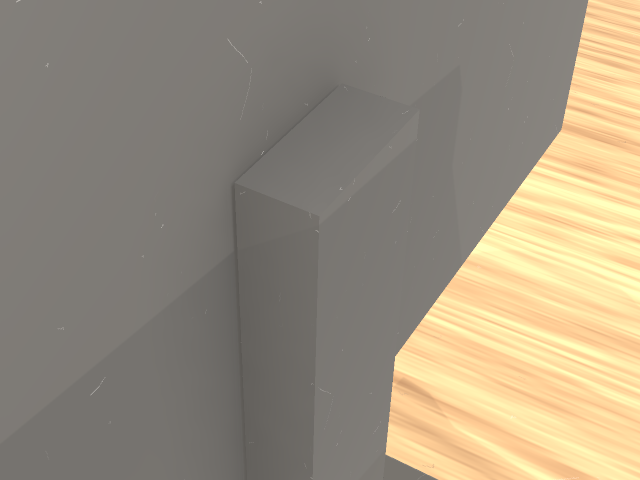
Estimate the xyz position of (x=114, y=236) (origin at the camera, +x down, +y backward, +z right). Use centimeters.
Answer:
(-0.1, -22.8, -4.5)

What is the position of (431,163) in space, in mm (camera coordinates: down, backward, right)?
(-30, -405, 43)

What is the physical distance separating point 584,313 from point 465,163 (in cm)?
22.2

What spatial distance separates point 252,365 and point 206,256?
5.1cm

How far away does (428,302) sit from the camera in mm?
472

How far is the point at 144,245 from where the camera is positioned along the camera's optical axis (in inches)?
9.46

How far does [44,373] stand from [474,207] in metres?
0.29

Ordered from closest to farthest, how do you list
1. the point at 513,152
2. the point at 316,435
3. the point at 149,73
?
the point at 149,73
the point at 316,435
the point at 513,152

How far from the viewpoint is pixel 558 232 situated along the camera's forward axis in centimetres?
68.6

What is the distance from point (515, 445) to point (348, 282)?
0.971 feet

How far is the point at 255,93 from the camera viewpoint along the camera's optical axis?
0.856ft

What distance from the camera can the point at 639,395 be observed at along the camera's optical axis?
0.58m

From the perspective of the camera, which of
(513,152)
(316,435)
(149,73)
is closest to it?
(149,73)

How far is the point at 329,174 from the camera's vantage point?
268mm

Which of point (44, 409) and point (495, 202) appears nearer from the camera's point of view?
point (44, 409)

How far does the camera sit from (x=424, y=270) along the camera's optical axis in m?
0.45

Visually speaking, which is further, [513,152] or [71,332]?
[513,152]

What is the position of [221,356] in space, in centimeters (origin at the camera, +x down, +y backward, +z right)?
(3.3, -29.8, -2.8)

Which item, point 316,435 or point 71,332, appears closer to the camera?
point 71,332

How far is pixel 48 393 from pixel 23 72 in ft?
0.25

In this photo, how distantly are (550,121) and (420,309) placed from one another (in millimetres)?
154

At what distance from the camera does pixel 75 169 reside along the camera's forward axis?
20.7 cm

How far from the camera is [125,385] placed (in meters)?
0.26
